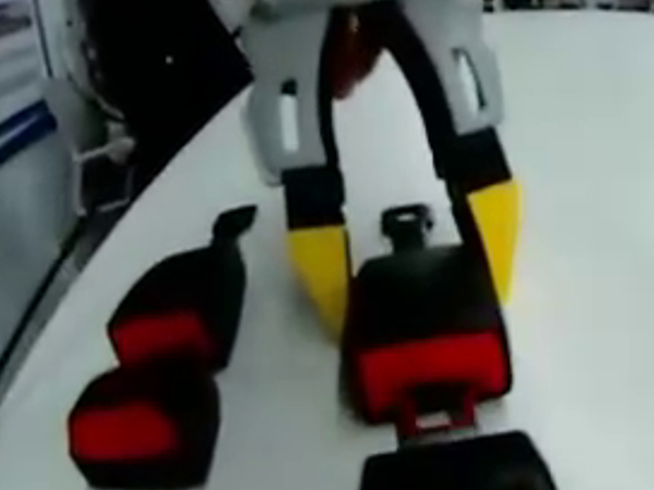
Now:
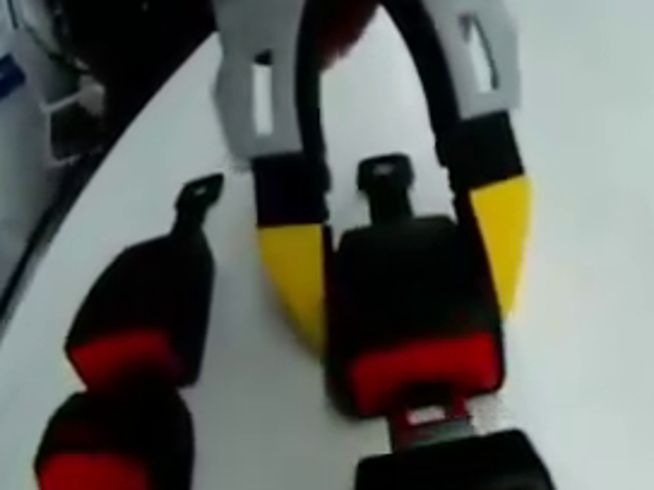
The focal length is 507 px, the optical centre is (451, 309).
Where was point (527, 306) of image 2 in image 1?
[535, 307]
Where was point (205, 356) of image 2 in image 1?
[234, 351]
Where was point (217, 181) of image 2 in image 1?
[250, 211]
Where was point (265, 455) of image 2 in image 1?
[288, 428]
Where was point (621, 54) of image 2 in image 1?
[627, 103]
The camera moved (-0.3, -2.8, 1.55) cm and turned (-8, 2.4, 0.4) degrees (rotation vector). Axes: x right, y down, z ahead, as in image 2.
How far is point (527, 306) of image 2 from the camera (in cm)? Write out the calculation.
In image 1: (535, 307)
Lens distortion: small
Without the rotation = (535, 307) rotated by (8, -2.4, -0.4) degrees = (514, 235)
Shift in y = 235 - 306 = -71 px
Pixels from centre = 235 - 309 = -74 px
Depth = (focal length × move down - pixels from centre × move ahead) / shift = (507 × (-2.8) - (-74) × 1.55) / (-71) = (-1419.6 - (-114.7)) / (-71) = -1304.9 / (-71) = 18.4 cm
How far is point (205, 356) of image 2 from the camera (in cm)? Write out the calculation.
In image 1: (234, 351)
Lens distortion: too large to triangulate
Depth ≈ 17.8 cm
